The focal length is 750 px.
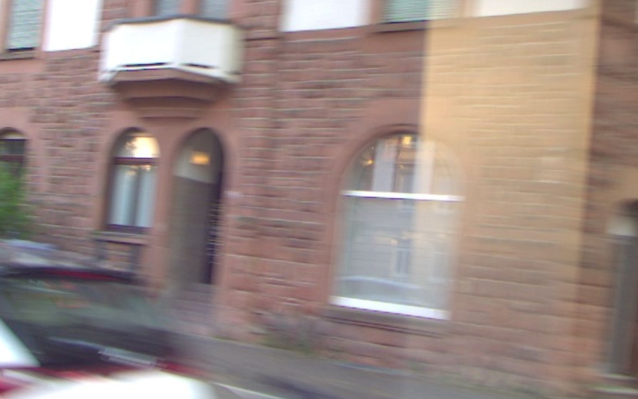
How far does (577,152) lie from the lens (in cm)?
1082

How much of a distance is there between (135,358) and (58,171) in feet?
44.2

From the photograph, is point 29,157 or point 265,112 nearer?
point 265,112

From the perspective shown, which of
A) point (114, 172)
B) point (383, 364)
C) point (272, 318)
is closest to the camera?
point (383, 364)

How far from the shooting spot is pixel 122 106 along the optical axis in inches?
599

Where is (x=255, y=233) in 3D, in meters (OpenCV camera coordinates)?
(-1.13, 0.58, 13.25)

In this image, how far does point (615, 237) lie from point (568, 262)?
0.94 meters

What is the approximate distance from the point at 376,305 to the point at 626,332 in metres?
3.94

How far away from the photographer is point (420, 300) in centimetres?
1197

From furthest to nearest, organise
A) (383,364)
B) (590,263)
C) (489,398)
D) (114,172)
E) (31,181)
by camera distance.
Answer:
(31,181), (114,172), (383,364), (590,263), (489,398)

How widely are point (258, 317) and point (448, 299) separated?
3.50 meters

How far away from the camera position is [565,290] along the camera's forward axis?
10.5m

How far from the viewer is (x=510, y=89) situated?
1.42 meters

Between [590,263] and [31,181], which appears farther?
[31,181]

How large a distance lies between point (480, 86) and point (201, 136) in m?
14.2

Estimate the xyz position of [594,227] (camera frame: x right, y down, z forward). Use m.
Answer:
(3.92, 0.39, 10.88)

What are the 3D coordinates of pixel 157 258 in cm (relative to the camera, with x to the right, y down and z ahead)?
(-308, 108, 1427)

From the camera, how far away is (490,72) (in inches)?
59.5

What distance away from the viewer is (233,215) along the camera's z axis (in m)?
13.5

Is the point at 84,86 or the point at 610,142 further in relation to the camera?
the point at 84,86

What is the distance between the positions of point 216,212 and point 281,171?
8.51 ft

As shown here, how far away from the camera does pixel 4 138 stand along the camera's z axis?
1744cm

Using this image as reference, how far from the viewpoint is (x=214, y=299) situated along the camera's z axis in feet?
47.7
